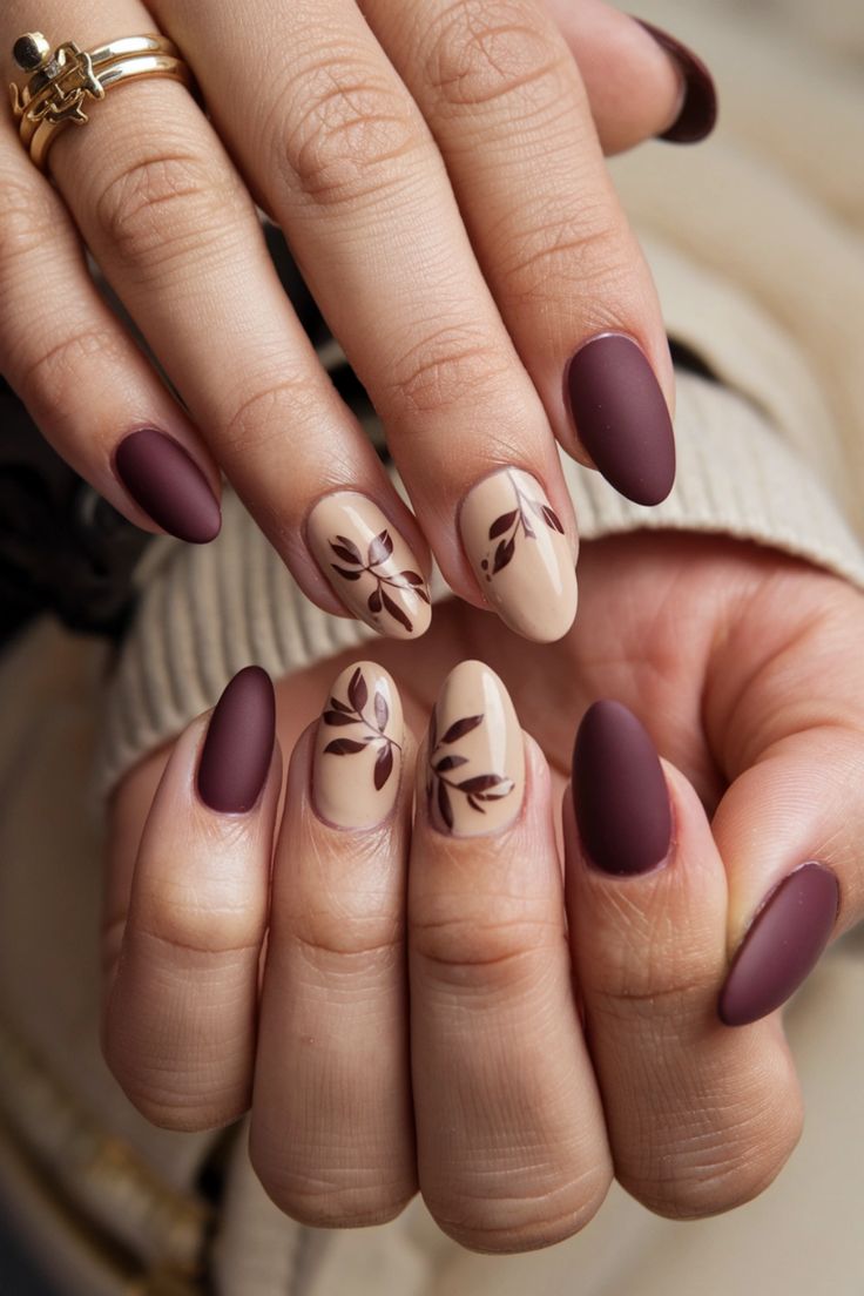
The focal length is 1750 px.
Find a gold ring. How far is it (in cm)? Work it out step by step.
Pixel: (80, 82)
Edge pixels: (12, 109), (174, 45)
Size in pixels = √((174 - 12)² + (109 - 45)²) = 174 px
True size ≈ 1.9 cm
Distance from the camera = focal length · true size / size in pixels = 1750 · 1.9 / 174 = 19.1 cm
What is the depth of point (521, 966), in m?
0.179
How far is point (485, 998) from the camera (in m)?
0.179
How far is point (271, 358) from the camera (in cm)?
18.5
